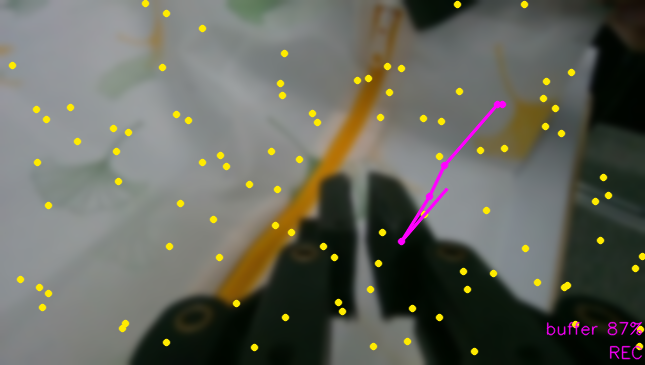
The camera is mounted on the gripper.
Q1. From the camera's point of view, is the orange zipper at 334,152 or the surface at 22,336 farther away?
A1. orange zipper at 334,152

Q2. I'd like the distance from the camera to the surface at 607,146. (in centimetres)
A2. 116.5

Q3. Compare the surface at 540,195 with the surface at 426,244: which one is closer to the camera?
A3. surface at 426,244

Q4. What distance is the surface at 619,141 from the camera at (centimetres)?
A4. 118.4

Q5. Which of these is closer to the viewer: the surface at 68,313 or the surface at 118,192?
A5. surface at 68,313

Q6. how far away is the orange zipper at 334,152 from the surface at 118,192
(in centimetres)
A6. 10.8

